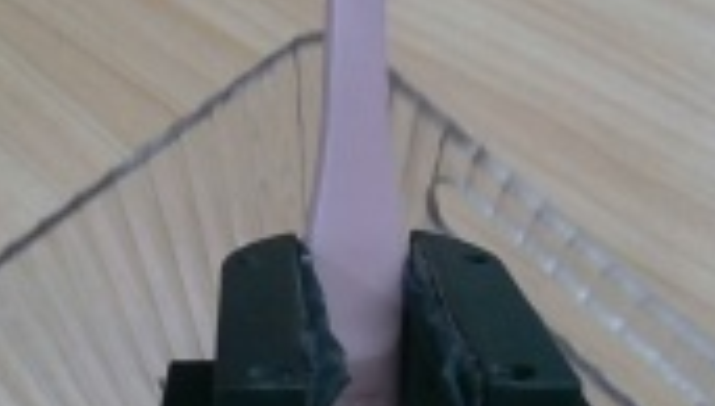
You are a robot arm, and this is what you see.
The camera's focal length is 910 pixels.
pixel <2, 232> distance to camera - 26 centimetres
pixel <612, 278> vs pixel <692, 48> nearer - pixel <612, 278>
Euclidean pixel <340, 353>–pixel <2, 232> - 20 centimetres
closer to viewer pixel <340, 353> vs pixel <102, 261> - pixel <340, 353>
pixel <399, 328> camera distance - 10 centimetres
